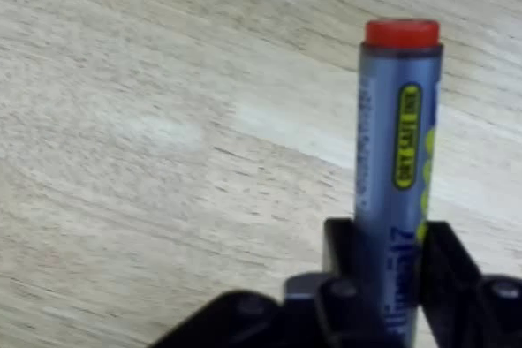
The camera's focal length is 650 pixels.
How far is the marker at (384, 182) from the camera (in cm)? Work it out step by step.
True size: about 1.7 cm
Opposite edges: (356, 180), (428, 186)
Size in pixels = sqrt((428 - 356)^2 + (186 - 180)^2) = 72 px
Distance = focal length * true size / size in pixels = 650 * 1.7 / 72 = 15.3 cm
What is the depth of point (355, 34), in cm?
34.5
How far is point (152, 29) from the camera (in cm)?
32.9
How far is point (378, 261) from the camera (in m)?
0.159
